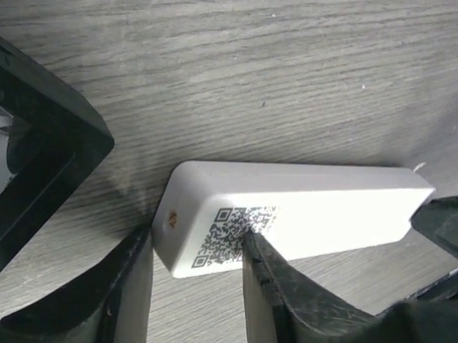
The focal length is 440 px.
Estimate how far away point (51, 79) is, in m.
0.09
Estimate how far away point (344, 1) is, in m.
0.13
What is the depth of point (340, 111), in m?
0.17
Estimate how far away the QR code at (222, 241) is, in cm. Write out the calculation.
True size ≈ 2.7 cm
Endpoints: (199, 267), (254, 208)
Size in pixels = √((254 − 199)² + (267 − 208)²) = 81 px
Depth = focal length × true size / size in pixels = 440 × 2.7 / 81 = 14.7 cm
